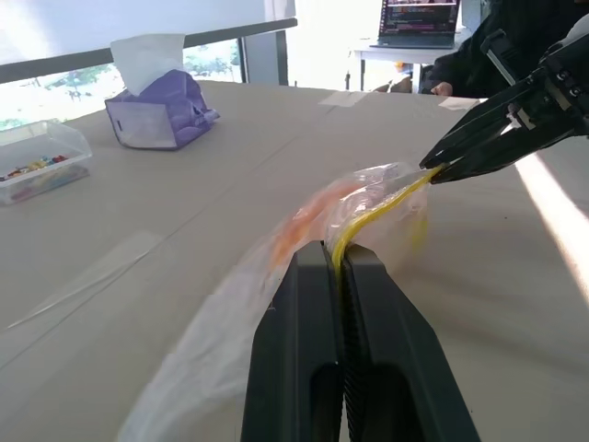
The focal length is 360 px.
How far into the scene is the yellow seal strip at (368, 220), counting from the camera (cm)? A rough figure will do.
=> 10cm
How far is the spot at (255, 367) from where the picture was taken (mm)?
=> 61mm
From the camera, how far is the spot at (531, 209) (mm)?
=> 274mm
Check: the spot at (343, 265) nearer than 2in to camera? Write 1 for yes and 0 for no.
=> 0
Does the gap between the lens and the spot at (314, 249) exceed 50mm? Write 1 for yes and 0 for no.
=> 1
